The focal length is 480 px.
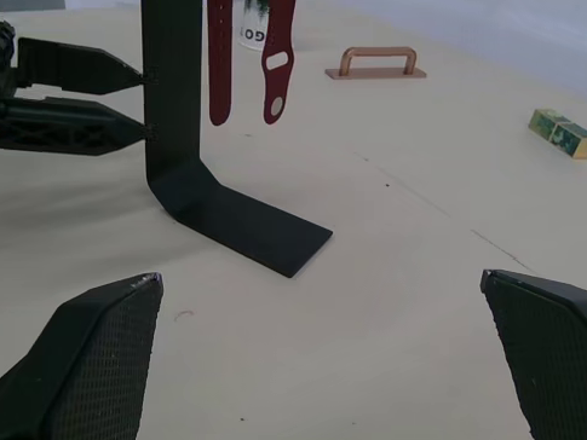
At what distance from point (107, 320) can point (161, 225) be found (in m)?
0.237

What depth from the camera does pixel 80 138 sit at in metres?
0.251

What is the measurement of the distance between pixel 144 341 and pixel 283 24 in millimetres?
170

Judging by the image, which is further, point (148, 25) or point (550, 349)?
point (148, 25)

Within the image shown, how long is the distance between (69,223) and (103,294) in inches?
9.34

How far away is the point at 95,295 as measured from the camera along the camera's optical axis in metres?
0.079

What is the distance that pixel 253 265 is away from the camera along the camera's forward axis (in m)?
0.282

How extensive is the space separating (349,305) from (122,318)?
197 millimetres

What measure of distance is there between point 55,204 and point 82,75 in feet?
0.283

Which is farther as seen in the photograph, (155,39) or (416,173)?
(416,173)

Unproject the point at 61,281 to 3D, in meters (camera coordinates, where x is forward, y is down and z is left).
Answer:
(0.250, 0.033, 0.125)

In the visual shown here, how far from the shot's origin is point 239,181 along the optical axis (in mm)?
356

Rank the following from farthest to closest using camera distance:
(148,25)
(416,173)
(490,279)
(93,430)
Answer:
(416,173)
(148,25)
(490,279)
(93,430)

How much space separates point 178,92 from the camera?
0.288 meters

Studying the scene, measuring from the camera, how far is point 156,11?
24.7 centimetres

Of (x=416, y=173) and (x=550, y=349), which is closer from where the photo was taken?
(x=550, y=349)

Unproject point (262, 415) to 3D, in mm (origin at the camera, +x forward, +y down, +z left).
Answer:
(203, 85, 14)

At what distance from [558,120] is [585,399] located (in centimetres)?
48.3

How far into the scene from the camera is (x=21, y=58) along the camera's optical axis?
0.286 metres

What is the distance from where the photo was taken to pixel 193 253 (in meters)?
0.284

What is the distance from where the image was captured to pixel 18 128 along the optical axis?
0.240m

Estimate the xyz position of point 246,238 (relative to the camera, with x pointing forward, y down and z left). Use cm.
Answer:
(29.6, 1.2, 3.0)

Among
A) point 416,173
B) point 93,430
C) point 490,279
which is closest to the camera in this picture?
point 93,430
